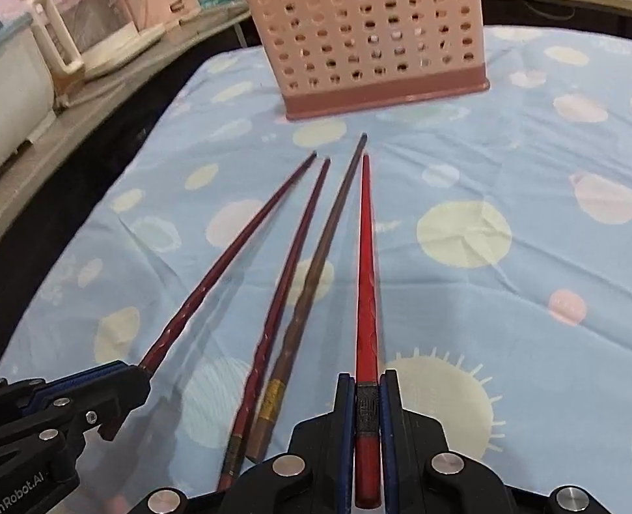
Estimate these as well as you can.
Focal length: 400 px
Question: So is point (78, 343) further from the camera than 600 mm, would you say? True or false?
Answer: False

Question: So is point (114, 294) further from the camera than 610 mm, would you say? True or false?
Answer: False

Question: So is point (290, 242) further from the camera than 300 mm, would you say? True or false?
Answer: False

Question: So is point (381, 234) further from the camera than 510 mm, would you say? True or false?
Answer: False

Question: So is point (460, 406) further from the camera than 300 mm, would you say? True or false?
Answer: False

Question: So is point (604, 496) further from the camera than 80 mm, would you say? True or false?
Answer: True

